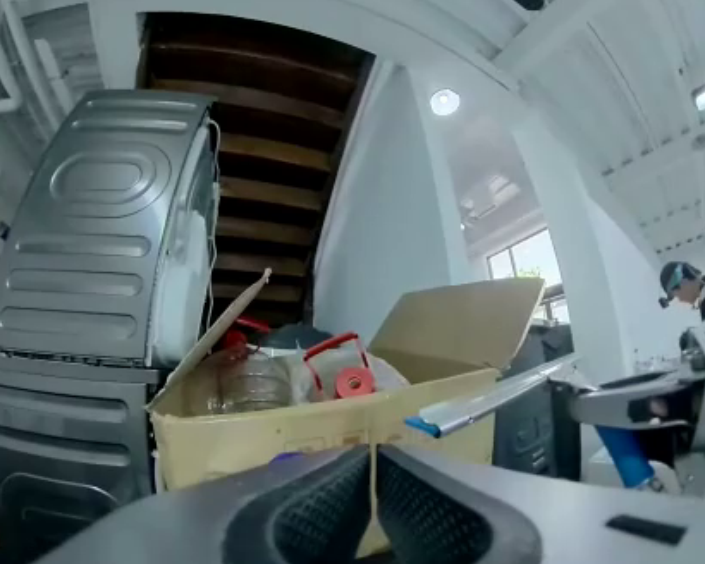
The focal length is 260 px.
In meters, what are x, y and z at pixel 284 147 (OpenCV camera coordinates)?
(-0.426, -0.852, 1.539)

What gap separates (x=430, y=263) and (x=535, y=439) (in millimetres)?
852

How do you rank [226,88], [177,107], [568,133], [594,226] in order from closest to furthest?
[177,107], [594,226], [226,88], [568,133]

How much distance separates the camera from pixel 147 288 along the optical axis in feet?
1.639

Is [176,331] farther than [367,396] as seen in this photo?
Yes

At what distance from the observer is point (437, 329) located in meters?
0.658

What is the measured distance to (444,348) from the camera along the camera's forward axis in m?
0.579

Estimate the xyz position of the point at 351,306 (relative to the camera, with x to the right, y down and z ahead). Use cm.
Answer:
(-0.6, 14.8, 153.0)

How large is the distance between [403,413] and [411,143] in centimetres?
110.4

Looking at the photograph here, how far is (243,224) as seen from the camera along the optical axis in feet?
5.825

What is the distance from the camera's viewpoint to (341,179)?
200.2 centimetres

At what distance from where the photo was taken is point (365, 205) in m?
1.495

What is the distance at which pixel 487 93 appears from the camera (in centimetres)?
127.5

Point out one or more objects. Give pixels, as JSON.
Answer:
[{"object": "grey appliance", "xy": [98, 267]}]

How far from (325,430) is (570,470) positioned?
1.469 m

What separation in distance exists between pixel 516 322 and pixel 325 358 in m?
0.390

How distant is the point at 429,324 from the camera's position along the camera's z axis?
70.6 cm

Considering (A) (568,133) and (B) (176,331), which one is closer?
(B) (176,331)
